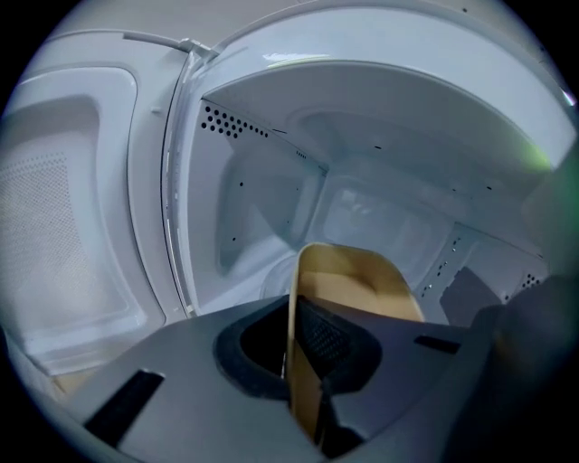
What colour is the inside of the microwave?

White

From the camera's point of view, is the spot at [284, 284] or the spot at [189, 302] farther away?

spot at [284, 284]

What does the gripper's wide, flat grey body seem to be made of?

Plastic

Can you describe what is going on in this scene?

A gripper is holding a tan, open-topped container in front of an open microwave. The microwave's door is swung out to the left, and its interior is light-coloured with small vent holes in the walls. Nothing else appears to be inside apart from what looks like a clear turntable.

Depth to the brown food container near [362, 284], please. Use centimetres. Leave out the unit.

14.8

